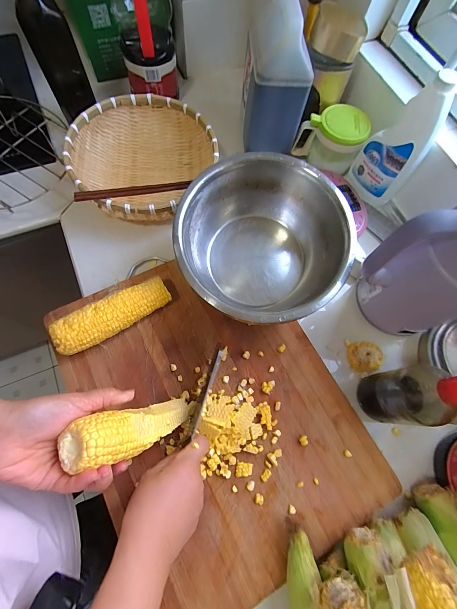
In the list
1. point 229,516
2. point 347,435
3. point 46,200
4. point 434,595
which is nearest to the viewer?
point 434,595

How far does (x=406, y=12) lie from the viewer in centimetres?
46.6

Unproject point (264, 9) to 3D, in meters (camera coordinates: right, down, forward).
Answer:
(0.057, -0.469, 0.453)

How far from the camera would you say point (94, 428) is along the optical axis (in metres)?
0.259

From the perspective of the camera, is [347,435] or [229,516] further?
[347,435]

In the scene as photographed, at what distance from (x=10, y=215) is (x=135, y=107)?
299 millimetres

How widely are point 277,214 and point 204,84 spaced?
15.71 inches

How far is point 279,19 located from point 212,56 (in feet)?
0.916

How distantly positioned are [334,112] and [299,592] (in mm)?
695

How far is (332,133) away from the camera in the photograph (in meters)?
0.497

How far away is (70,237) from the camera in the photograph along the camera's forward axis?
0.506 m

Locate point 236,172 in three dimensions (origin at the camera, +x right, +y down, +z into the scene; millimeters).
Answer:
(11, -193, 418)

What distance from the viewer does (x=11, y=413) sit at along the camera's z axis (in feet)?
0.810

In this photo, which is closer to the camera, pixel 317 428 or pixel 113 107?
pixel 317 428

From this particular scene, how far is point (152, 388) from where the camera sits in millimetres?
406

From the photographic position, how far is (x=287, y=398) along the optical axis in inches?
16.03

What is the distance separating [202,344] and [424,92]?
0.478 m

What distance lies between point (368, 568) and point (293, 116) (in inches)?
25.12

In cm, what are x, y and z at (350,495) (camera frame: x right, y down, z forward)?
(16.0, 25.0, 37.2)

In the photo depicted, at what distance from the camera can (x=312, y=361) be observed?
0.433m

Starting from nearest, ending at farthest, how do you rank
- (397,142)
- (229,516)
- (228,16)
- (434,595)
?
(434,595) → (229,516) → (397,142) → (228,16)

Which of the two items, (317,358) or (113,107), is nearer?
(317,358)

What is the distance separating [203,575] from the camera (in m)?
0.334
